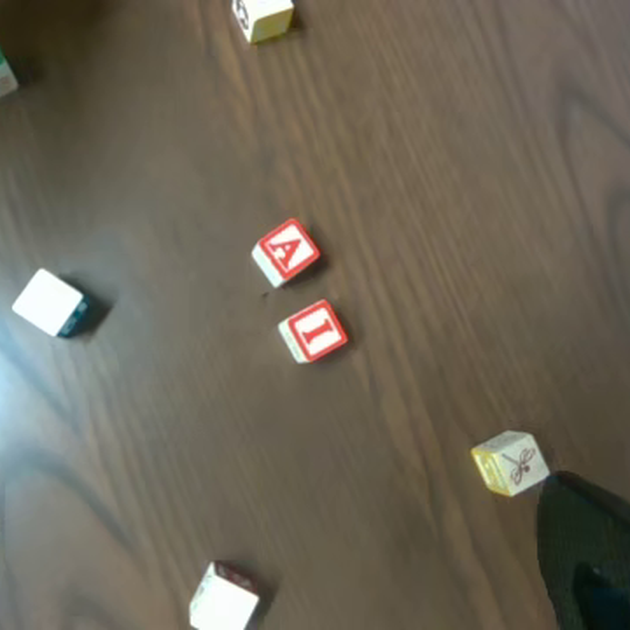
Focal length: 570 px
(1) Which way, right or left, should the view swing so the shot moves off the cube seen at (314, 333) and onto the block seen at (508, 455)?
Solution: Right
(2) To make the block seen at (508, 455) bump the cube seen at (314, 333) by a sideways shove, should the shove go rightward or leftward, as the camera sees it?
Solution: Leftward
